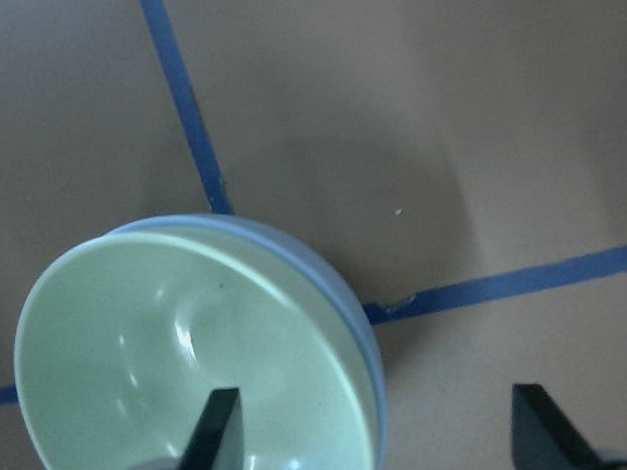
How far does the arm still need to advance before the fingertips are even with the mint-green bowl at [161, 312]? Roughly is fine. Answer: 4 inches
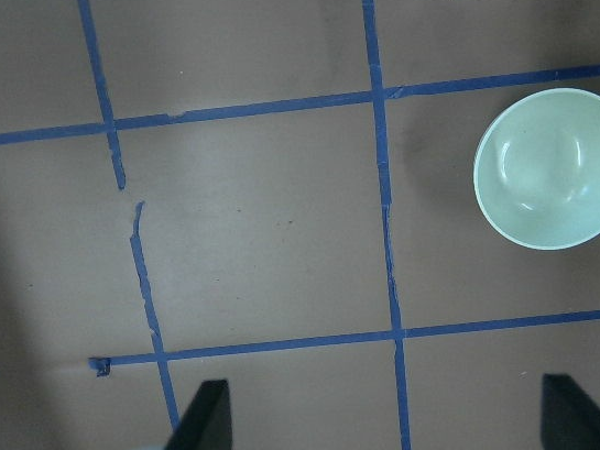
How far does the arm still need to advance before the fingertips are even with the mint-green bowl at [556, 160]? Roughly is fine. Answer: 12 inches
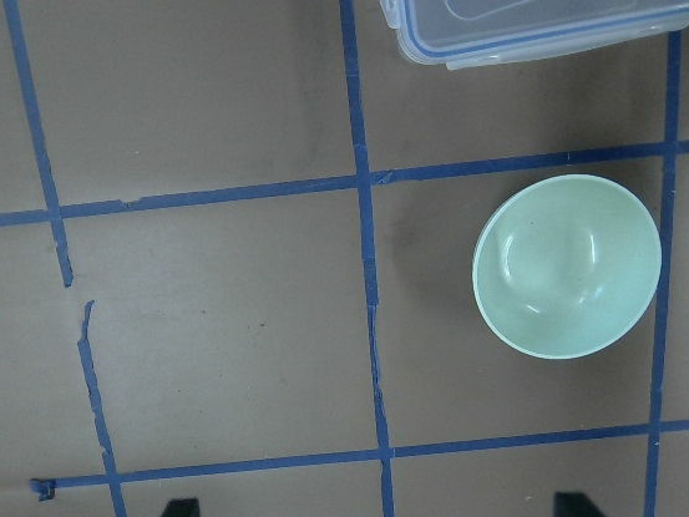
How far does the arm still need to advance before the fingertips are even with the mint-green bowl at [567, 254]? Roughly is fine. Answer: 12 inches
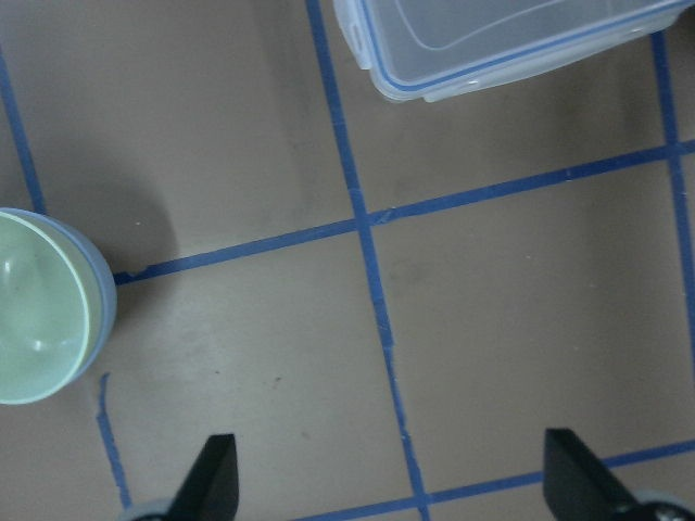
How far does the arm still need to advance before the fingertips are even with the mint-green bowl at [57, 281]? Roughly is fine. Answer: 9 inches
